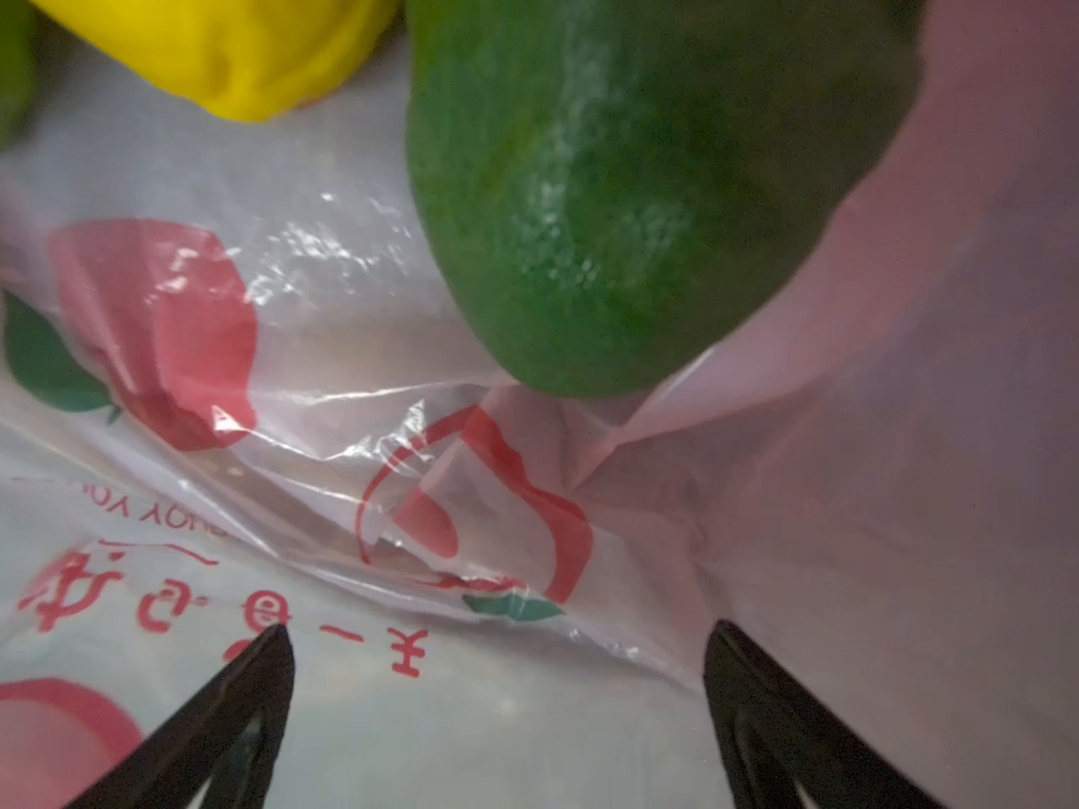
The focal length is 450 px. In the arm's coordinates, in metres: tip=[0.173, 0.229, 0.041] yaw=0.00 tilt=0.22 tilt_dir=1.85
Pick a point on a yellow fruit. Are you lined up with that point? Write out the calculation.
Yellow fruit: at (251, 57)
Spot straight below the gripper: (495, 562)
Error right in the image ≈ -0.034 m
Error up in the image ≈ 0.100 m
Image right, in the arm's axes = (cos(yaw), sin(yaw)) = (cos(0.00), sin(0.00)) = (1.000, 0.000)
Image up, in the arm's axes = (-sin(yaw), cos(yaw)) = (0.000, 1.000)
Move = error right · image right + error up · image up = -0.034 · (1.000, 0.000) + 0.100 · (0.000, 1.000) = (-0.034, 0.100) m
New position = tip + move = (0.173, 0.229) + (-0.034, 0.100) = (0.139, 0.329) m
Length of the move = √((-0.034)² + 0.100²) = 0.106 m
Lined up (within 0.02 m)? 0.106 ≥ 0.02, so no
